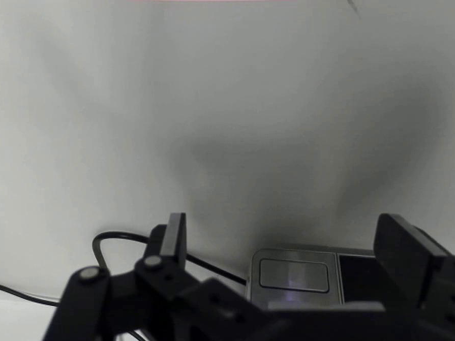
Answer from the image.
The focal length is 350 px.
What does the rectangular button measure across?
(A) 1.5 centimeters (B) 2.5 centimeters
B
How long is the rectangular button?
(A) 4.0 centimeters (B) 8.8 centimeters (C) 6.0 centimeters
C
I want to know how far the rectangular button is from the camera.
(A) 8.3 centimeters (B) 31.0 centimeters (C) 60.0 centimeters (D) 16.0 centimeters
B
